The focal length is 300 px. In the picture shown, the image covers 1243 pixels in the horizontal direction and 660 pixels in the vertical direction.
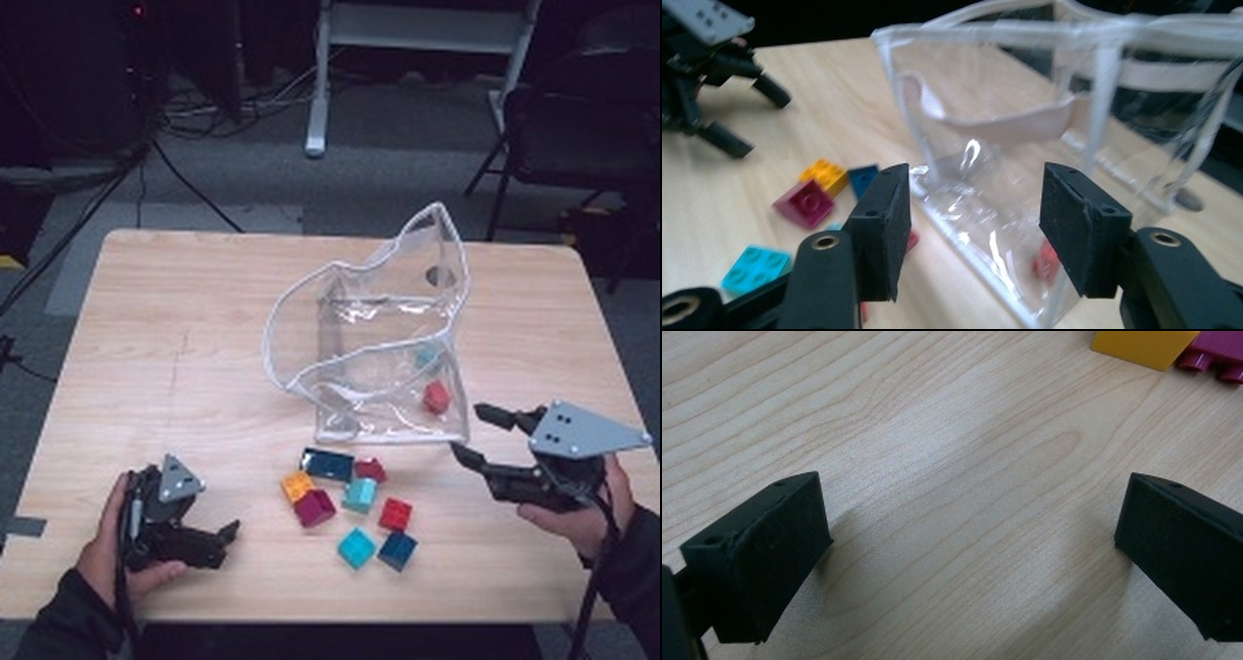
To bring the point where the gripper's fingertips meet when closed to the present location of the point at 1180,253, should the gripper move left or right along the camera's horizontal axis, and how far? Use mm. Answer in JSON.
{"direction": "right", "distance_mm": 40}

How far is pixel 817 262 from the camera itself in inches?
2.42

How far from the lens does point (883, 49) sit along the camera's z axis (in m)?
0.239

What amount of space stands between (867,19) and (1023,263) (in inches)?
54.19

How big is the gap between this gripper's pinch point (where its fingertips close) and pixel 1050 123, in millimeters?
80

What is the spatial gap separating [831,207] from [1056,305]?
0.198 metres

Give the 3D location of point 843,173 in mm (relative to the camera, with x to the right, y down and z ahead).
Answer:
(-103, 8, 284)

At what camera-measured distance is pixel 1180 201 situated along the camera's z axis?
37.0cm

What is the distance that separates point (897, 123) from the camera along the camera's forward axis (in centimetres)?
38.6

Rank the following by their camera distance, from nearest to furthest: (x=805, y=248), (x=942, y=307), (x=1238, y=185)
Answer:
1. (x=805, y=248)
2. (x=942, y=307)
3. (x=1238, y=185)

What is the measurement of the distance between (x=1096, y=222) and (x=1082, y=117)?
0.332 ft

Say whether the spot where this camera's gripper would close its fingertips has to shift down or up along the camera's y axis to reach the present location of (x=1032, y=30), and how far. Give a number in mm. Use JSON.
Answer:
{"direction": "up", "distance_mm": 79}

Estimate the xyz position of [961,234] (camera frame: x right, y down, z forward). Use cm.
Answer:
(0.9, 6.5, 27.5)

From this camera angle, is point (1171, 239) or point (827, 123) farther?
point (827, 123)

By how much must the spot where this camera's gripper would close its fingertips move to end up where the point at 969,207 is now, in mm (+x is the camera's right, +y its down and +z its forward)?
(9, 37, 189)

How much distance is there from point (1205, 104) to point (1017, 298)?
251 millimetres

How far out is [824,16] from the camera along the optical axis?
3.986 feet

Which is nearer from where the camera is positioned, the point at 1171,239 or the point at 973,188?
the point at 1171,239

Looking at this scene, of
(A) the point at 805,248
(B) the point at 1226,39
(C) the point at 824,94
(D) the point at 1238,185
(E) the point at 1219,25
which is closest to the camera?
(A) the point at 805,248

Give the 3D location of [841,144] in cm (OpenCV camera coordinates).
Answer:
(-12.6, -2.3, 34.0)

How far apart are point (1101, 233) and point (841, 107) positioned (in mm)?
379

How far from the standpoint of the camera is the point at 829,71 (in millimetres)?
455

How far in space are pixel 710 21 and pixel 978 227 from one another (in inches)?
11.68

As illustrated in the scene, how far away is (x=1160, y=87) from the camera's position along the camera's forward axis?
29.8 cm

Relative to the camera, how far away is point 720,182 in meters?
0.274

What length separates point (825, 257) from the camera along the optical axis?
6.3cm

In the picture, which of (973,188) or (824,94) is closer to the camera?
(973,188)
